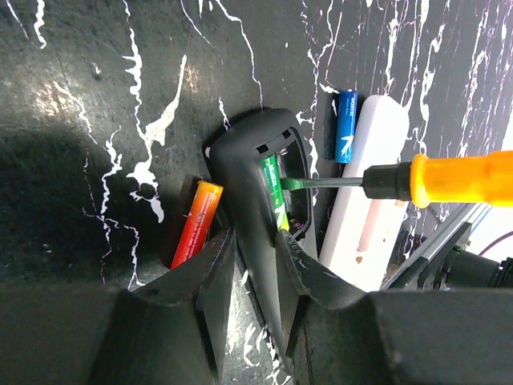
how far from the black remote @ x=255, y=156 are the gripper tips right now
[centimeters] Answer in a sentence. The black remote @ x=255, y=156 is 4.1 centimeters away.
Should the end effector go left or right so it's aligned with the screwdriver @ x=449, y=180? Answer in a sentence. The answer is right.
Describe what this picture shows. A gripper is at a black remote with an open compartment on a dark veined surface, while a tool with a yellow-orange handle reaches toward the battery inside.
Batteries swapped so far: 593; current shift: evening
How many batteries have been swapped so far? 593 batteries
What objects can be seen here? There are green, orange and blue batteries, a black remote, a white object beside it, a tool with a yellow-orange handle, and dark gripper fingers.
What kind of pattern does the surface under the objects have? It is dark with jagged white veins running across it, like marble.
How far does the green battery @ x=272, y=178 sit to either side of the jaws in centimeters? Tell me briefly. About 0.8 centimeters right.
